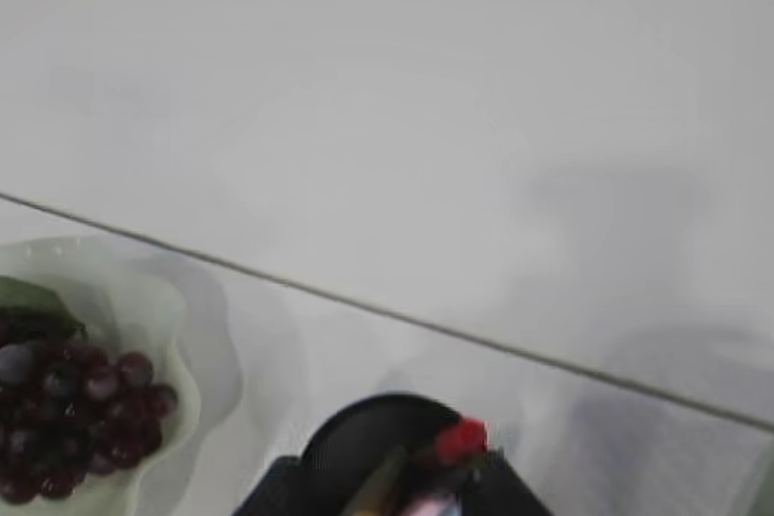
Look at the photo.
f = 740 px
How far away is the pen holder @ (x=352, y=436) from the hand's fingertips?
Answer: 20.1 centimeters
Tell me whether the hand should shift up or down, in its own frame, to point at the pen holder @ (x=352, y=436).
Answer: down
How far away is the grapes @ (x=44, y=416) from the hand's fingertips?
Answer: 30.0 centimeters
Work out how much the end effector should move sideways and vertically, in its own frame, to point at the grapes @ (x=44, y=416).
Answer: left: 16.2 centimeters, down: 12.3 centimeters
